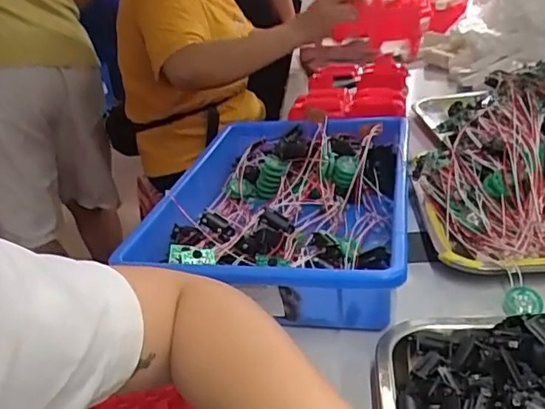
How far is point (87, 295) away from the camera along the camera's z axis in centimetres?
29.5

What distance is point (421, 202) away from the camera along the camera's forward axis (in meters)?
0.587

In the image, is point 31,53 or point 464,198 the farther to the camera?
point 31,53

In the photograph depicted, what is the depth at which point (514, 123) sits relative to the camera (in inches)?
22.09

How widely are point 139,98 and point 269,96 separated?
305mm

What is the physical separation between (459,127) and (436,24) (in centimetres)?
97.9

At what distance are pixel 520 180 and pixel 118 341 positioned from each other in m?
0.396

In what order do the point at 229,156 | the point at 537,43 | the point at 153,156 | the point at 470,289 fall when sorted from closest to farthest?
the point at 470,289
the point at 229,156
the point at 537,43
the point at 153,156

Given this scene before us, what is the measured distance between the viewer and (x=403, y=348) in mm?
409

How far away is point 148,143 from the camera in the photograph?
1216mm

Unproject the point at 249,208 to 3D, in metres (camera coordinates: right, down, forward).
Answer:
(-0.026, 0.005, 0.644)

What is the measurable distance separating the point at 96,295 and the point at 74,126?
1094 millimetres

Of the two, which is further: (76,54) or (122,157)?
(122,157)

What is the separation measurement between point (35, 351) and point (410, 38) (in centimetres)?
116.2

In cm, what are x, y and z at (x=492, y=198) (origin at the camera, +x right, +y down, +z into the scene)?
(21.0, -0.6, 53.5)

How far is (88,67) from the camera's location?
51.54 inches

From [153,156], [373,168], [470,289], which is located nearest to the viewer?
[470,289]

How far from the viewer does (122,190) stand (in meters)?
1.562

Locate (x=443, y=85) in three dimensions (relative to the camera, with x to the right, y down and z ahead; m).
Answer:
(0.334, -0.233, 1.095)

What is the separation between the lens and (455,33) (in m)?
1.118

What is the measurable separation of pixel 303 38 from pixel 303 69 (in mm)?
293

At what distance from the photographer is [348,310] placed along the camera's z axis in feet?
1.411

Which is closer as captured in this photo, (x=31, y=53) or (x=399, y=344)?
(x=399, y=344)
